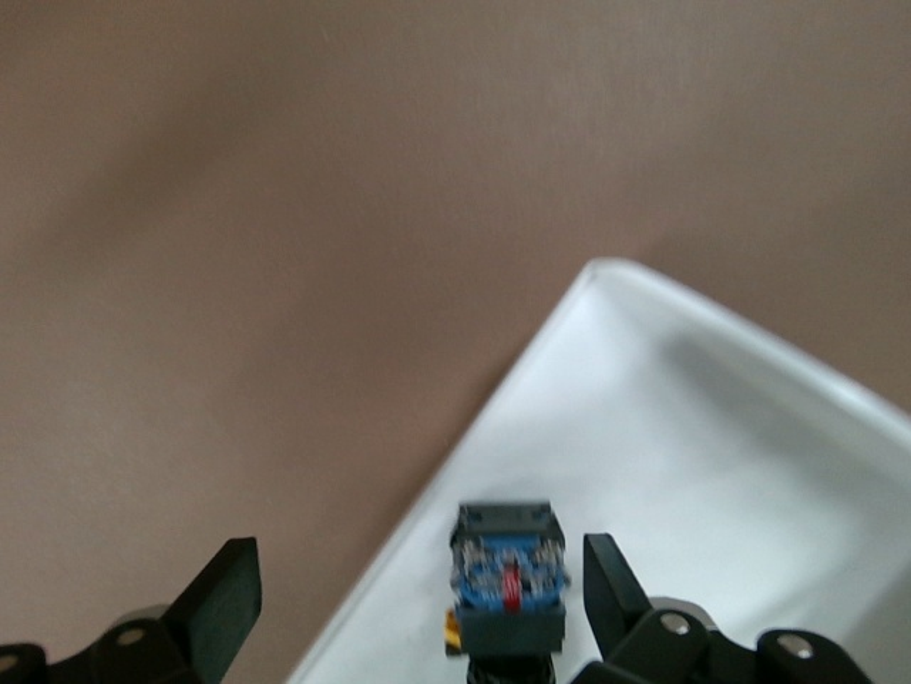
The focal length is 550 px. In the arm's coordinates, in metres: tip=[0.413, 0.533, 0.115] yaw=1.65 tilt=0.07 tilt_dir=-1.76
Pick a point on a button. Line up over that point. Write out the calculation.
Button: at (508, 576)
Spot straight below the gripper: (450, 442)
Offset right in the image ~ 0.027 m
Offset up in the image ~ -0.032 m
Image right, in the arm's axes = (cos(yaw), sin(yaw)) = (cos(1.65), sin(1.65)) = (-0.079, 0.997)
Image up, in the arm's axes = (-sin(yaw), cos(yaw)) = (-0.997, -0.079)
Move = offset right * image right + offset up * image up = 0.027 * (-0.079, 0.997) + (-0.032) * (-0.997, -0.079) = (0.030, 0.029) m
New position = tip + move = (0.413, 0.533) + (0.030, 0.029) = (0.443, 0.562) m
Distance to move = sqrt(0.030**2 + 0.029**2) = 0.042 m
Lined up before the move (within 0.02 m)? 0.042 >= 0.02, so no
